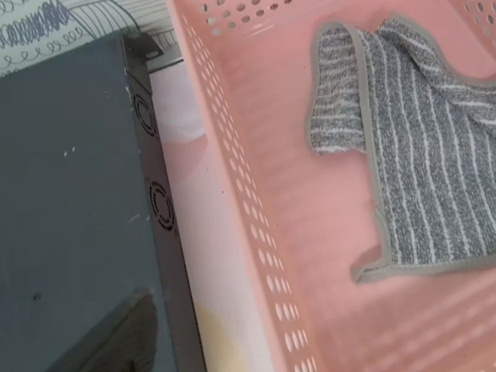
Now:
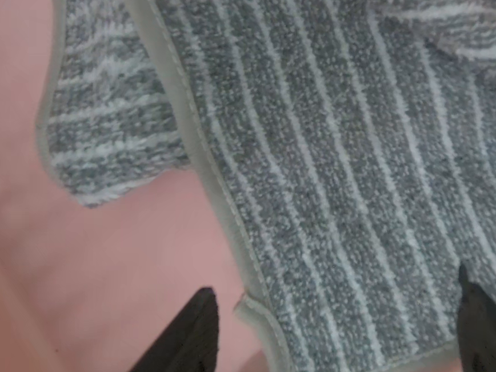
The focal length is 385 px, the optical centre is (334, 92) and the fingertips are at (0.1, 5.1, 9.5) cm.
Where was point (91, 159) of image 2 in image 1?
[328, 132]
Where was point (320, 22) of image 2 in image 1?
[425, 104]
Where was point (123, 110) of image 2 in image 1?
[344, 118]
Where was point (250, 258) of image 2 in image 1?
[379, 194]
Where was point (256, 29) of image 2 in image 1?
[399, 102]
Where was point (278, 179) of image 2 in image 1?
[396, 165]
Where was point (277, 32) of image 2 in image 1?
[407, 105]
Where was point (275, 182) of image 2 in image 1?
[395, 166]
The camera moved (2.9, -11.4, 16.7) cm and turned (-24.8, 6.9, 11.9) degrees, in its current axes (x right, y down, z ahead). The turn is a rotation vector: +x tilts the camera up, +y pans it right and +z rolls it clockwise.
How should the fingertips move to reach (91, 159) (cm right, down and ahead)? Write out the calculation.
Match in image 1: (328, 132)
Lens distortion: small
With the camera's turn undone = (328, 132) rotated by (24.8, -6.9, -11.9) degrees = (270, -33)
Parallax in y = -33 - 159 = -192 px
Pixels from centre = -33 - 92 = -125 px
Depth = (focal length * move down - pixels from centre * move ahead) / parallax = (385 * (-11.4) - (-125) * 16.7) / (-192) = (-4389 - (-2087.5)) / (-192) = -2301.5 / (-192) = 12.0 cm
Right of the camera = (x - centre x) * depth / focal length = (91 - 334) * 12.0 / 385 = -7.6 cm
Down from the camera = (y - centre y) * depth / focal length = (159 - 92) * 12.0 / 385 = 2.1 cm
From the fingertips = (right, down, depth) - fingertips = (-7.6, 2.1, 12.0) - (0.1, 5.1, 9.5) = (-7.7, -3.0, 2.5) cm
Between the fingers? no
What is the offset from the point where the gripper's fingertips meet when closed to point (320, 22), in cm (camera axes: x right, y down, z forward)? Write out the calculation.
Match in image 1: (425, 104)
Lens distortion: small
With the camera's turn undone = (425, 104) rotated by (24.8, -6.9, -11.9) degrees = (365, -85)
Parallax in y = -85 - 22 = -107 px
Pixels from centre = -85 - 92 = -177 px
Depth = (focal length * move down - pixels from centre * move ahead) / parallax = (385 * (-11.4) - (-177) * 16.7) / (-107) = (-4389 - (-2955.9)) / (-107) = -1433.1 / (-107) = 13.4 cm
Right of the camera = (x - centre x) * depth / focal length = (320 - 334) * 13.4 / 385 = -0.5 cm
Down from the camera = (y - centre y) * depth / focal length = (22 - 92) * 13.4 / 385 = -2.4 cm
From the fingertips = (right, down, depth) - fingertips = (-0.5, -2.4, 13.4) - (0.1, 5.1, 9.5) = (-0.6, -7.5, 3.9) cm
Between the fingers? no
